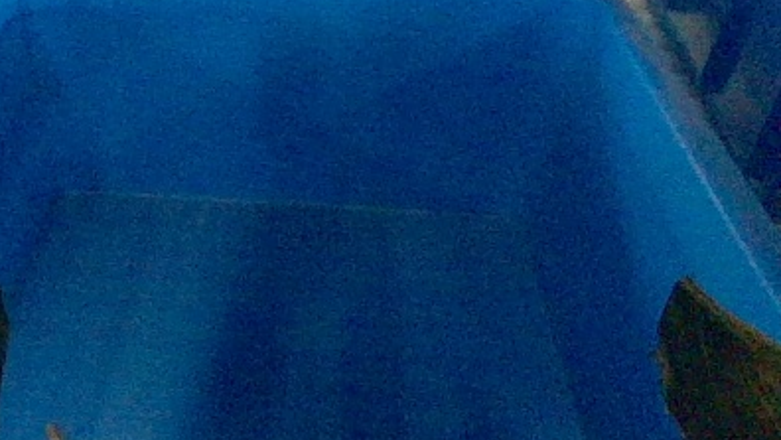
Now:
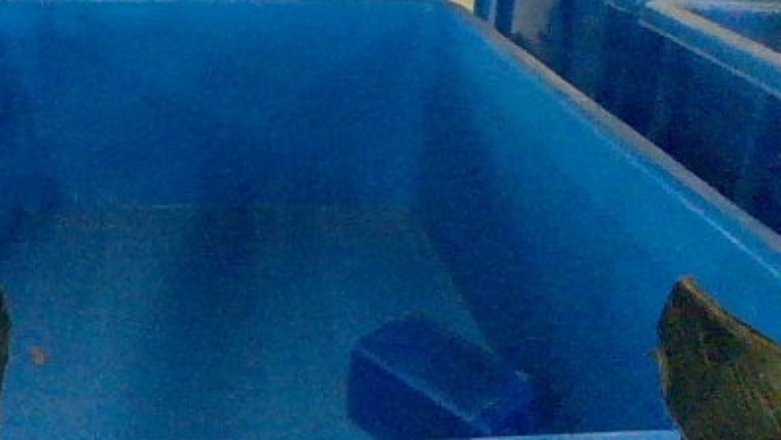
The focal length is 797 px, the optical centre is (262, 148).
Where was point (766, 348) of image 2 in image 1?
on the gripper
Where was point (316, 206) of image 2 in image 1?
[403, 212]
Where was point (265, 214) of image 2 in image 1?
[341, 221]
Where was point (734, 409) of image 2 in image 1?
on the gripper
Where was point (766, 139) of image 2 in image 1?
out of view
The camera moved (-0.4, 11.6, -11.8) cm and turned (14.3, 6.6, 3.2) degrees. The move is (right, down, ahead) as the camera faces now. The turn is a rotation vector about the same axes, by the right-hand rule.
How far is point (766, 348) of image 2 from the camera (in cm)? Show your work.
Same point in image 1: it moves with the camera, so can't triangulate
Depth by eye ≈ 8.3 cm
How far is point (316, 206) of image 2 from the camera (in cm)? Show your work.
Same point in image 1: (403, 212)
Lens distortion: small
Corrected for the turn = (403, 212) rotated by (-14.3, -6.6, -3.2) degrees = (323, 412)
Disparity in y = 412 − 206 = 206 px
Pixels from centre = 412 − 148 = 264 px
Depth = (focal length × move down − pixels from centre × move ahead) ÷ disparity = (797 × 11.6 − 264 × (-11.8)) ÷ 206 = (9245.2 − (-3115.2)) ÷ 206 = 12360.4 ÷ 206 = 60.0 cm
